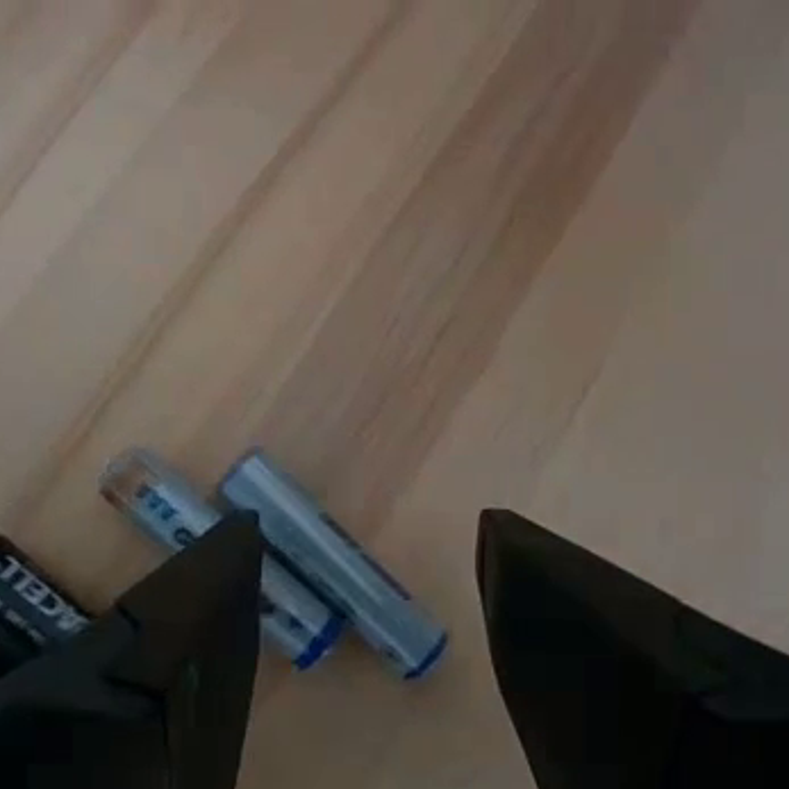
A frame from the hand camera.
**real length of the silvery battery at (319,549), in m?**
0.043 m

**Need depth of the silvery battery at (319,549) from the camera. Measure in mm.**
114 mm

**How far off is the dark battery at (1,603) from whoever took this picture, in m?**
0.105 m

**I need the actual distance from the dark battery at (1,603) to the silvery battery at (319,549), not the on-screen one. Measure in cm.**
4.7 cm

